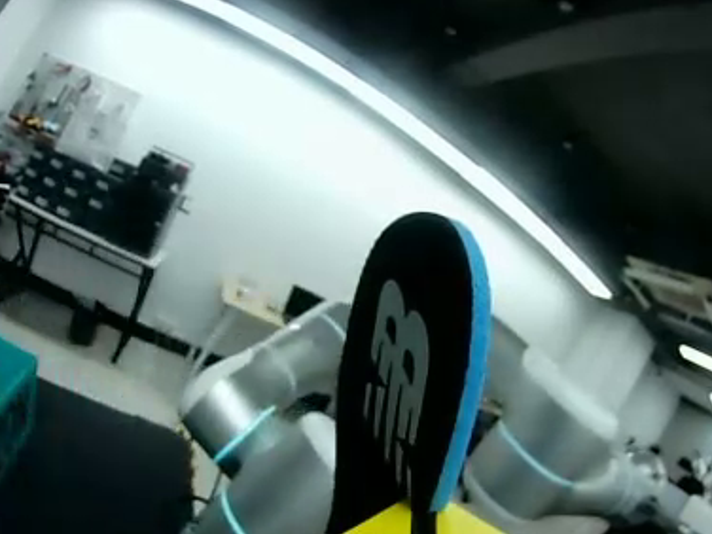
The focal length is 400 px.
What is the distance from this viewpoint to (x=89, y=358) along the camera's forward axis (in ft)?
7.41

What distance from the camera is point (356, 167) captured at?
3.22m

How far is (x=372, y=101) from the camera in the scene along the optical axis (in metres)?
2.84

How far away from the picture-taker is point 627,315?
4.18m

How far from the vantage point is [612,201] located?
3598 mm

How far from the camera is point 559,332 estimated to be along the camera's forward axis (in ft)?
14.01

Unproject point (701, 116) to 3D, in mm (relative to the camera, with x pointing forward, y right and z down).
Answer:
(1820, 2196, -1195)

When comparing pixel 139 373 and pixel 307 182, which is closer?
pixel 139 373

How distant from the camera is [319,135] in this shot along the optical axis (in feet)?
10.09

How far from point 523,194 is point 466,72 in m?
1.19

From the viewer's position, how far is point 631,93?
2.19m

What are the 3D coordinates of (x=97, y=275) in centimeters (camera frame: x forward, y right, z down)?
(269.0, -204.8, -4.7)

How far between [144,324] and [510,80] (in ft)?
11.68

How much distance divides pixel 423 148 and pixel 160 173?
7.012 ft

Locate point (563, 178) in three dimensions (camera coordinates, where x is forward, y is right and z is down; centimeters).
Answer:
(350.6, 196.9, -94.8)

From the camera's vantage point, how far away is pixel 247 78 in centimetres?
281.0

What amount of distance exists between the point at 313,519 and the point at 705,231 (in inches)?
163.26

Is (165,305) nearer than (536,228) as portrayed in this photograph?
Yes

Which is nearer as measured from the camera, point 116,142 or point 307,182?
point 116,142

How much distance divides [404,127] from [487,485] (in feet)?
9.78

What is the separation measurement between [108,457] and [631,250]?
14.787 ft
